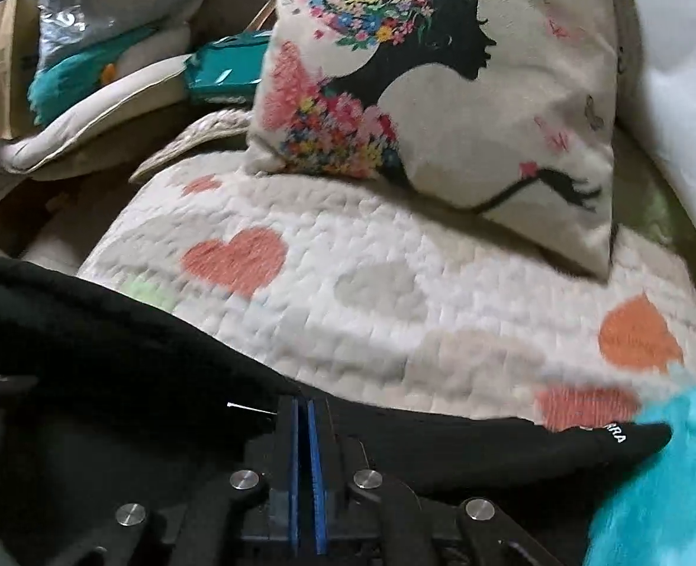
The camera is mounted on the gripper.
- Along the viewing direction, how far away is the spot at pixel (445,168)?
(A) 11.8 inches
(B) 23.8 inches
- A
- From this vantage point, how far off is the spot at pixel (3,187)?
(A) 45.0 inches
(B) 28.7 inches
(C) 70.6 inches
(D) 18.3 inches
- B
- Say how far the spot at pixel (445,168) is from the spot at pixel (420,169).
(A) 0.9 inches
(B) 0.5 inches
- A
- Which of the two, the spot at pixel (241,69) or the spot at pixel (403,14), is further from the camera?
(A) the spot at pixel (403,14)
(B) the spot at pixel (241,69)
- B
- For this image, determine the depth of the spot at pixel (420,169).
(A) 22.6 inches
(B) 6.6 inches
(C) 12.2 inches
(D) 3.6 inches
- C
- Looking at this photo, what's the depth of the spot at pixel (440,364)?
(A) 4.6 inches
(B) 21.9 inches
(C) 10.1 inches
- C
